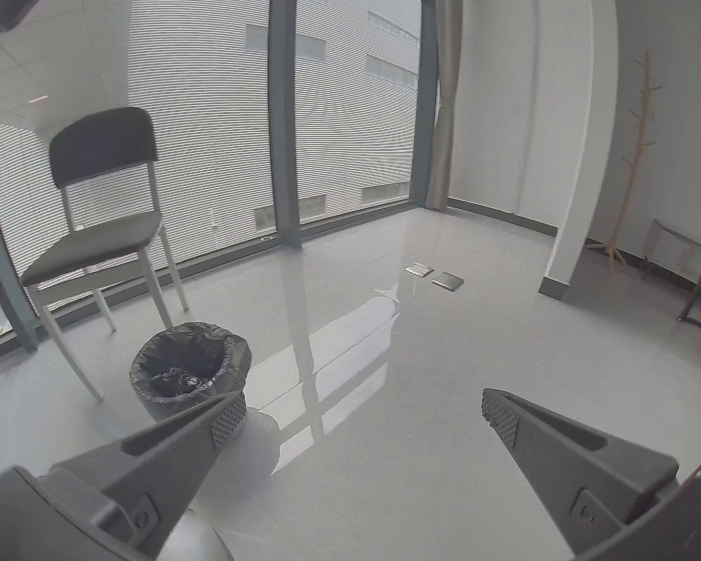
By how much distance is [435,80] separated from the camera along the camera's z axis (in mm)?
1796

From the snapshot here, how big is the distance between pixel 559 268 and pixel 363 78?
1770mm

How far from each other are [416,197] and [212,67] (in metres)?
2.046

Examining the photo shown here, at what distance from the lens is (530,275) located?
1.262m

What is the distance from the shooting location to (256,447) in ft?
1.752

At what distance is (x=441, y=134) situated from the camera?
6.573 ft

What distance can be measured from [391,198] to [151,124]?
1982 millimetres

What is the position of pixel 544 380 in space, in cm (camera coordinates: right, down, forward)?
(63.1, 33.5, 66.8)

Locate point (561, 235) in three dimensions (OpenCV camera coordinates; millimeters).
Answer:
(987, -200, 950)

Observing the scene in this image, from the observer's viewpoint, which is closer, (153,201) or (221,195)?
(153,201)

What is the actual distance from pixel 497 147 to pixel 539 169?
1.426 feet

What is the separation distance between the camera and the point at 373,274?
1260 millimetres

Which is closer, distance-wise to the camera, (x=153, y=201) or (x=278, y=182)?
(x=153, y=201)

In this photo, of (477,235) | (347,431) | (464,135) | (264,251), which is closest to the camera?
(347,431)

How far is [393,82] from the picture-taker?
1720 mm

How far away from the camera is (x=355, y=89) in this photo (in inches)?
59.49

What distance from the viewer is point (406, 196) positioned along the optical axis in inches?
95.81

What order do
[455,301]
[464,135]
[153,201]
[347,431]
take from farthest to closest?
[464,135]
[455,301]
[153,201]
[347,431]

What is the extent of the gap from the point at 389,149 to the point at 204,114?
4.901 feet

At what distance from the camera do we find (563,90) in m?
1.316

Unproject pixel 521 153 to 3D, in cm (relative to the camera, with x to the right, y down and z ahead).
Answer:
(152.3, -112.5, 181.4)

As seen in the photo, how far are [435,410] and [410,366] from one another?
170 mm
